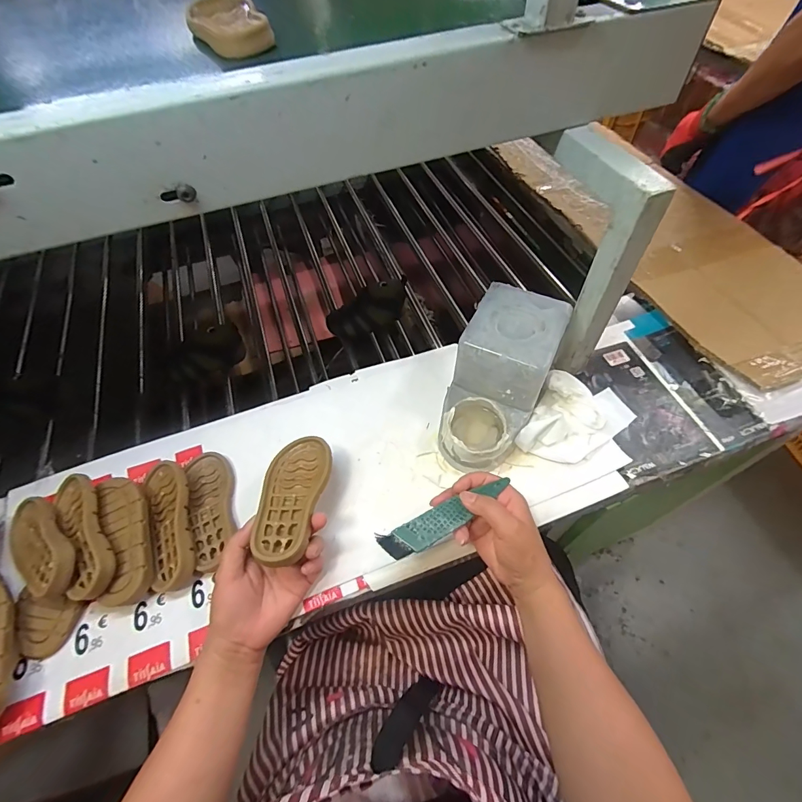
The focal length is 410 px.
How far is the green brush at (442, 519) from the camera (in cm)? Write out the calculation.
Edge pixels: (381, 548), (510, 483)
Actual size across the line of sight ≈ 14.1 cm
Size in the image = √((510 - 381)² + (548 - 483)²) = 144 px
Distance = focal length · actual size / size in the image = 410 · 14.1 / 144 = 40.1 cm
